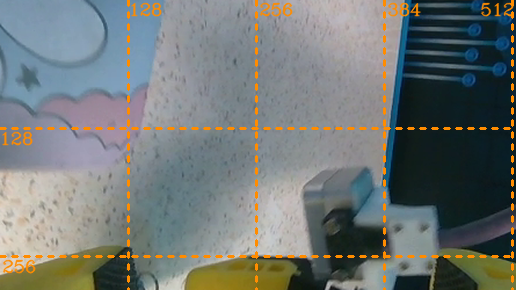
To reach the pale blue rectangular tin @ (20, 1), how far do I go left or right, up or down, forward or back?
left: 6.0 cm / up: 4.7 cm / forward: 3.3 cm
